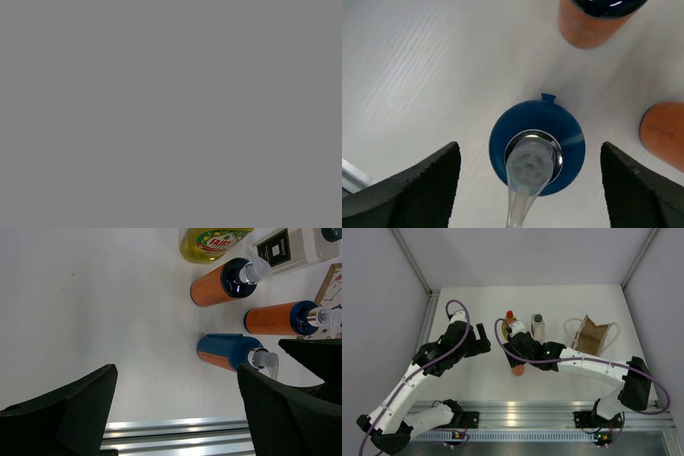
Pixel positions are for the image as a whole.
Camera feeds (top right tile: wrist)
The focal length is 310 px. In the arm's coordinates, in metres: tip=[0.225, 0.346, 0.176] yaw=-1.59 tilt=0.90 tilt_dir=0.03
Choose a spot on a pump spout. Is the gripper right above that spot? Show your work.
Pump spout: pixel (519, 209)
Going straight down, the gripper lands at: (529, 147)
Offset right in the image ≈ -0.003 m
Offset up in the image ≈ -0.025 m
Image right, in the arm's axes = (cos(yaw), sin(yaw)) = (cos(-1.59), sin(-1.59)) = (-0.019, -1.000)
Image up, in the arm's axes = (-sin(yaw), cos(yaw)) = (1.000, -0.019)
Move = offset right × image right + offset up × image up = -0.003 × (-0.019, -1.000) + (-0.025) × (1.000, -0.019) = (-0.025, 0.003) m
Target = tip + move = (0.225, 0.346) + (-0.025, 0.003) = (0.200, 0.349) m
Distance to move = √((-0.025)² + 0.003²) = 0.025 m
Lined up (within 0.02 m)? 0.025 ≥ 0.02, so no
